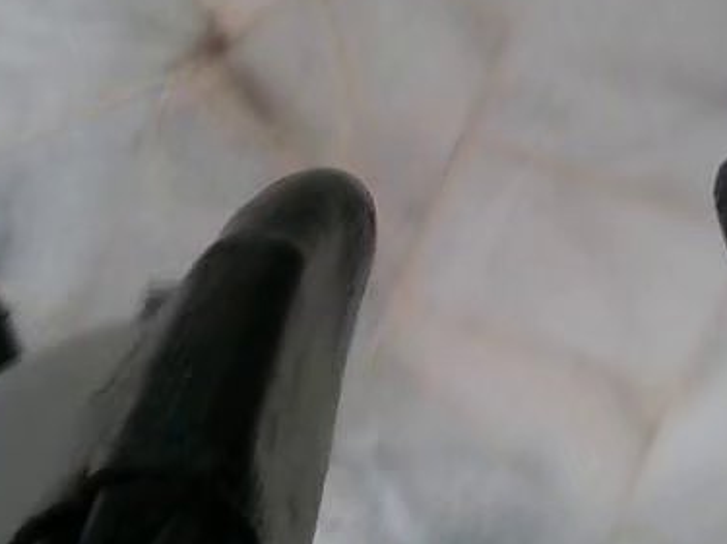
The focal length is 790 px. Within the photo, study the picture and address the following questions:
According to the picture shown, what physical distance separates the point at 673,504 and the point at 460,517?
0.634ft

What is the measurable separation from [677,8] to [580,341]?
302 millimetres

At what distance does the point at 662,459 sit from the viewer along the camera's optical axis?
0.694 m

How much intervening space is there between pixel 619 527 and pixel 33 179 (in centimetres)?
57.9

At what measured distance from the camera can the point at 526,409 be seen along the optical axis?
0.687 metres

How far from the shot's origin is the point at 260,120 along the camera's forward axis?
653 mm

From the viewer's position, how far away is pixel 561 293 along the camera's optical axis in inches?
26.58

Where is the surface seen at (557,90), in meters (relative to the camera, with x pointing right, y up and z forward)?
(0.165, 0.155, 0.655)

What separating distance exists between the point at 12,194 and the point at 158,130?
0.124 metres

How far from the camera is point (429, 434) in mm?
688

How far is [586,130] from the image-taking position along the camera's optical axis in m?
0.659

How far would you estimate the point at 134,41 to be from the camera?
0.646m

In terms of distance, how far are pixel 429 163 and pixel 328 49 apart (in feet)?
0.414

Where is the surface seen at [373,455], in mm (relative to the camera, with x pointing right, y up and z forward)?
(9, -157, 690)

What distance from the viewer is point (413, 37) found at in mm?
649

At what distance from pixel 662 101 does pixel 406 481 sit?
39.6 centimetres

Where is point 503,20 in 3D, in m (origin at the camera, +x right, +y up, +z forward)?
(0.117, 0.213, 0.648)

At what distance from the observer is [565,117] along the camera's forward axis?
2.157ft
